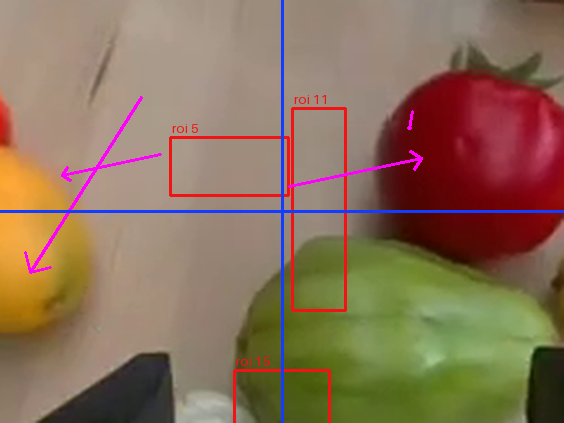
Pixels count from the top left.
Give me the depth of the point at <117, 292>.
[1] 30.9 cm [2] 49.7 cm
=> 1
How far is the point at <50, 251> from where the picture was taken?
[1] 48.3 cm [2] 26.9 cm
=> 2
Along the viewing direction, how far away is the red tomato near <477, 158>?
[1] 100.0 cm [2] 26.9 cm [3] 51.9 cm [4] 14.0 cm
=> 2
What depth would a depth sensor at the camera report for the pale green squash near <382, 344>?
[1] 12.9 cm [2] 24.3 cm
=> 2
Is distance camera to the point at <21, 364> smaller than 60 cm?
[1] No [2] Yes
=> 2
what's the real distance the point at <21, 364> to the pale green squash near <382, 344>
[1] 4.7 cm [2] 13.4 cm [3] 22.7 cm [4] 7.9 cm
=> 2
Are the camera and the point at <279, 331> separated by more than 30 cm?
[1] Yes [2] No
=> 2
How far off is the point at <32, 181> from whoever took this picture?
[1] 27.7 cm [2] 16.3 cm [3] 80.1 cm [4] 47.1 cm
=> 1
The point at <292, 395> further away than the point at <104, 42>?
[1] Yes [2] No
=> 2
